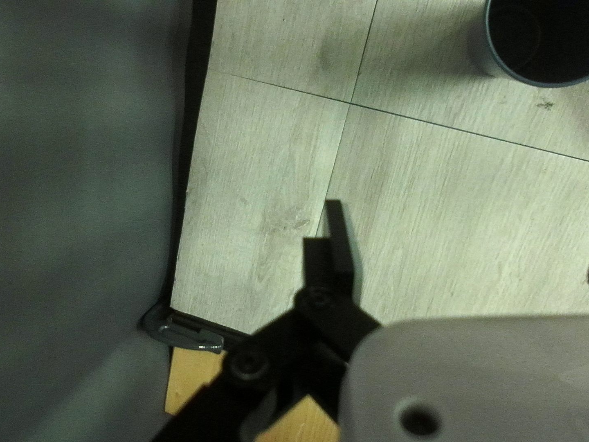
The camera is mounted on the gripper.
Depth reading at pixel (137, 159)? Reply in plain English.

About 44.8cm from the camera.

In this picture, how far from the camera is pixel (258, 408)? Reply in plain English.

Close to 9.2cm.

Give me the depth of pixel (405, 81). Reply in plain English.

Roughly 42.6cm.

How far is pixel (65, 314) from me, looking through this camera? Reply in plain English.

I'd estimate 39.7cm.

How far is pixel (76, 170) from me, looking through this camera? Reply in plain English.

Approximately 37.5cm.

Quick check: how far is pixel (258, 408) from pixel (545, 89)? Reply in plain English.

approx 42.2cm

Distance of pixel (513, 167) from the lens? Reply in plain English.

Pixel (513, 167) sits about 42.5cm away.

